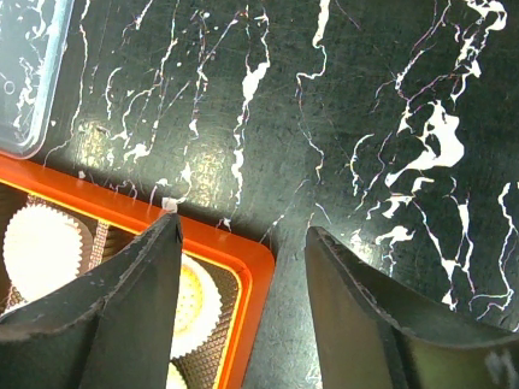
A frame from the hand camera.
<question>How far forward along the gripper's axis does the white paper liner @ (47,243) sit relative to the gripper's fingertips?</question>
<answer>Around 9.8 cm forward.</answer>
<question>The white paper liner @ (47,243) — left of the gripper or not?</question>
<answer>Yes</answer>
